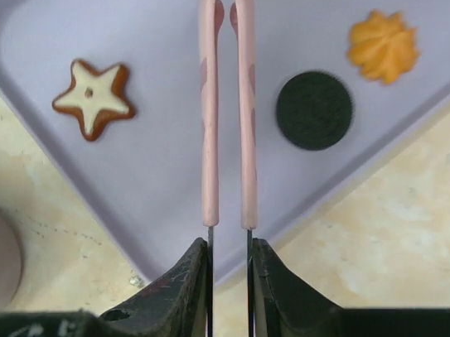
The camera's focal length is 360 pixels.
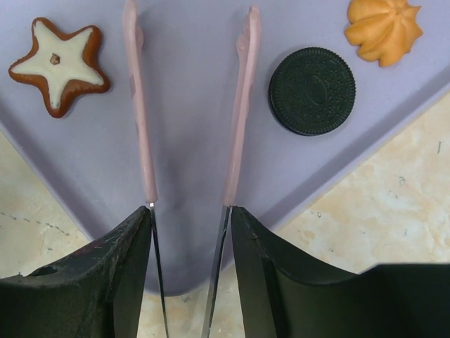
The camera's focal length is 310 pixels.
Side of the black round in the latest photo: right.
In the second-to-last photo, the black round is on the right.
